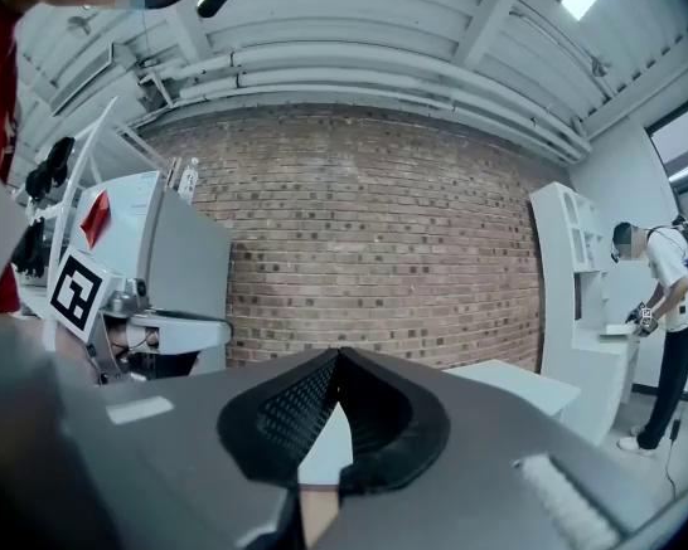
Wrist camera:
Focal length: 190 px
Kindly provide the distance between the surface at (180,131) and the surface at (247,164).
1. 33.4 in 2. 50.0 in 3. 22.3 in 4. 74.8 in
1
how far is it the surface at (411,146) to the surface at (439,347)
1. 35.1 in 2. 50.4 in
2
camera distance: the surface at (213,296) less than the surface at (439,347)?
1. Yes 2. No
1
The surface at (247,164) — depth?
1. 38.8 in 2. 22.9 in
1
